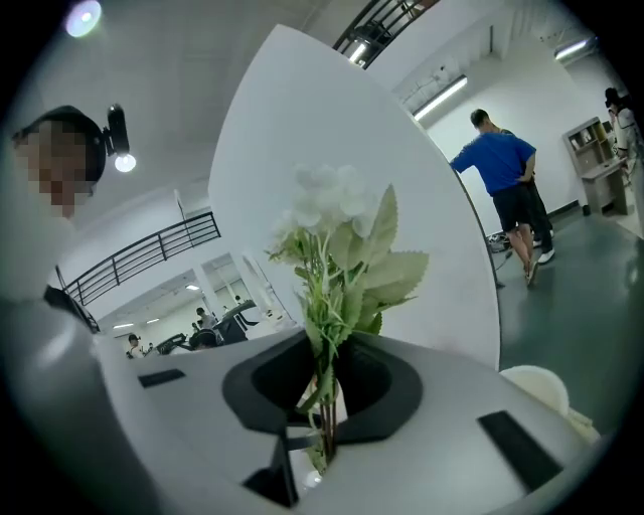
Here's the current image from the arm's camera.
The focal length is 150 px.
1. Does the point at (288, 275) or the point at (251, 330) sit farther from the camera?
the point at (251, 330)
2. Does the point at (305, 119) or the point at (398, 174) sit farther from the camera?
the point at (305, 119)
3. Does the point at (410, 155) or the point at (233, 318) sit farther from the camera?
the point at (233, 318)
